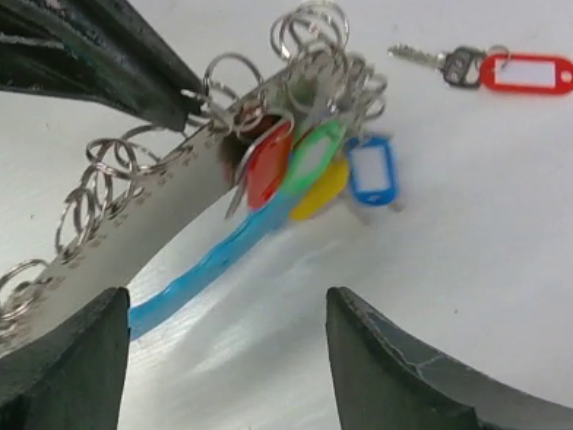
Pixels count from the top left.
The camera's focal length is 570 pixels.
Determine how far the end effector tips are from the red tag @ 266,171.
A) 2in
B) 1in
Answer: A
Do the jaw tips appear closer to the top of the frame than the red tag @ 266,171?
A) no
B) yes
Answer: A
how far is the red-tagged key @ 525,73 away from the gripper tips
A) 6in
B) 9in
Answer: B
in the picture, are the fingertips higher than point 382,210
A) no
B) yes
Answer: A
